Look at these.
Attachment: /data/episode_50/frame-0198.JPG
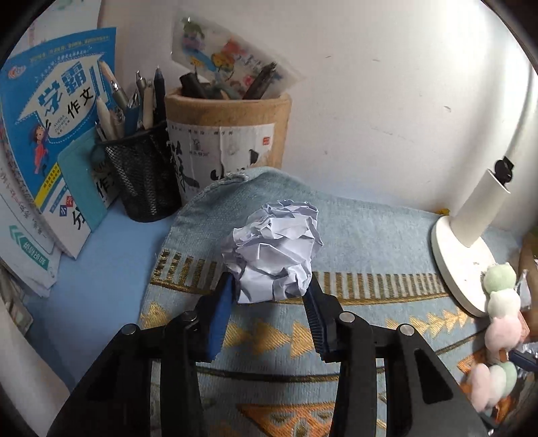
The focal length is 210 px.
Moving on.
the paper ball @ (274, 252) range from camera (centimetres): 9.8
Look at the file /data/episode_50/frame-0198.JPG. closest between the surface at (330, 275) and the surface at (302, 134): surface at (330, 275)
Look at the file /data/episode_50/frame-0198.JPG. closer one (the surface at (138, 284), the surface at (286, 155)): surface at (138, 284)
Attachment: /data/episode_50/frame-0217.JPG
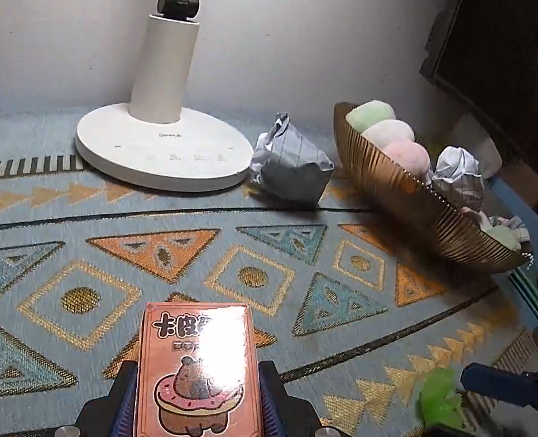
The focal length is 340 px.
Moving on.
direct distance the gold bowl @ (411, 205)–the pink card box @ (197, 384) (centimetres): 21.7
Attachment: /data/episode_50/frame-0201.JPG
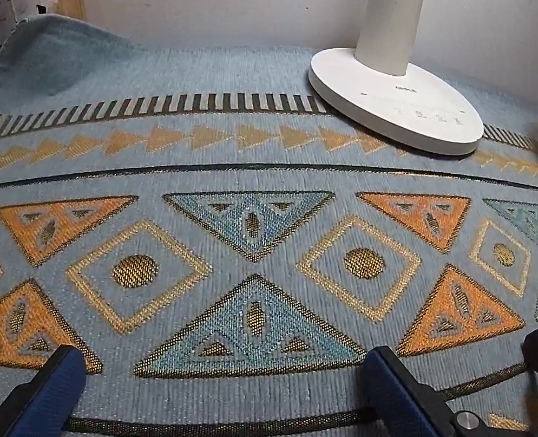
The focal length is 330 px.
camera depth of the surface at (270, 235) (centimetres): 14.9
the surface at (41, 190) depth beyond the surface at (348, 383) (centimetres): 4.6
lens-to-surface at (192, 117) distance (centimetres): 20.8
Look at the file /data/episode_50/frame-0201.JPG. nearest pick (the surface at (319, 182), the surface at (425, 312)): surface at (425, 312)
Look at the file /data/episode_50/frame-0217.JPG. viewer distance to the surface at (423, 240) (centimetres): 27.6
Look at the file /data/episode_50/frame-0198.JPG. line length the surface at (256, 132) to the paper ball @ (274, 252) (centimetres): 7.5
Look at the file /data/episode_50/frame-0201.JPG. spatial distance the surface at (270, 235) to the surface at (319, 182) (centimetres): 4.7
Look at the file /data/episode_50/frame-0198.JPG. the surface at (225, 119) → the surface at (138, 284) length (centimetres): 14.2
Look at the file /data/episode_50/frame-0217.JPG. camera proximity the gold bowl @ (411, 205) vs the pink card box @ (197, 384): pink card box
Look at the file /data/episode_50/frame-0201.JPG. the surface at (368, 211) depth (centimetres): 16.7
